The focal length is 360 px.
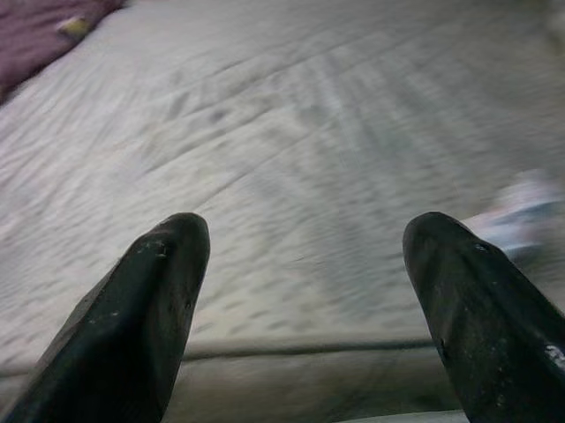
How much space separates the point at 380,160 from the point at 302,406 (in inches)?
10.31

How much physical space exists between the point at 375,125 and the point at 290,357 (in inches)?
12.64

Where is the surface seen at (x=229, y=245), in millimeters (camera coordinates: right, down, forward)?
(-49, 29, 314)

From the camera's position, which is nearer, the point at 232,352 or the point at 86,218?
the point at 232,352

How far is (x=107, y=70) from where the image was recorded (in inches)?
27.11

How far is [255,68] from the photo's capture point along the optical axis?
2.098ft

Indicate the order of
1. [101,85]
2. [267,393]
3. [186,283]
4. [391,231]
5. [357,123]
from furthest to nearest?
[101,85] → [357,123] → [391,231] → [267,393] → [186,283]

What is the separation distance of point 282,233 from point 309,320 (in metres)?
0.089

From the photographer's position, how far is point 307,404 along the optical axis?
0.241m

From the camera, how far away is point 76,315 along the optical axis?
0.201ft

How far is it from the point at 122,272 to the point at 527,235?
32.9cm

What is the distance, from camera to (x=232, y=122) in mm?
487

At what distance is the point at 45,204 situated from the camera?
0.377 m

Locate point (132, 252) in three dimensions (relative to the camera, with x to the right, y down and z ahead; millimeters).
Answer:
(-32, 8, 74)

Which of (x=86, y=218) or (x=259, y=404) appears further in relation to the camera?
(x=86, y=218)

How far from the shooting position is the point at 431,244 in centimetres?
8.9

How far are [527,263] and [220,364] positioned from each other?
0.245 meters

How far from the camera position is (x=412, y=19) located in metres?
0.837

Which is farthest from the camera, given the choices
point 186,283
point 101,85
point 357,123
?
point 101,85

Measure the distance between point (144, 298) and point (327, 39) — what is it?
794mm

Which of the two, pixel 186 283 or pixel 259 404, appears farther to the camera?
pixel 259 404

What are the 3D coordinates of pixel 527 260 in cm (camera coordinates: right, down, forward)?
(19.1, 3.8, 28.1)

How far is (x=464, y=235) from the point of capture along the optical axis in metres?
0.081
